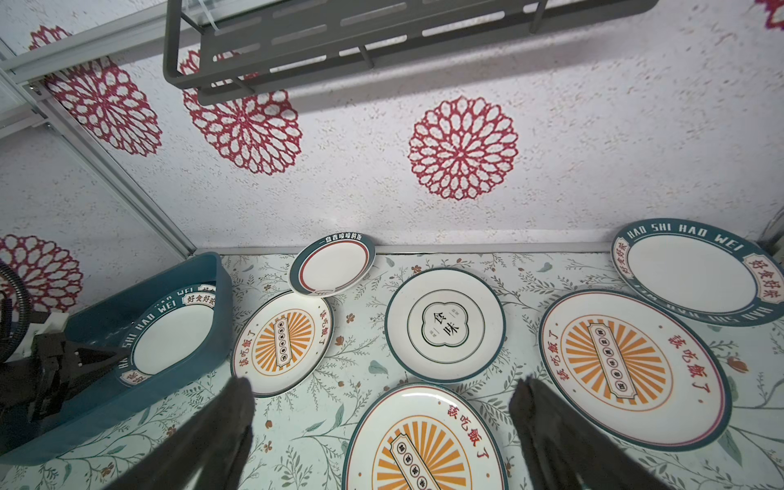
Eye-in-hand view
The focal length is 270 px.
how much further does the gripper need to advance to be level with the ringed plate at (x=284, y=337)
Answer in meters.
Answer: 0.290
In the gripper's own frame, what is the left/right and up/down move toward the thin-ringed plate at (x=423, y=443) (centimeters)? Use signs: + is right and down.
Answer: (4.3, 26.9)
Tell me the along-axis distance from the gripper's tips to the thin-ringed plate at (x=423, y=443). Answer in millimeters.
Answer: 129
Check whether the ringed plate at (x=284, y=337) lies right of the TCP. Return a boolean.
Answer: False
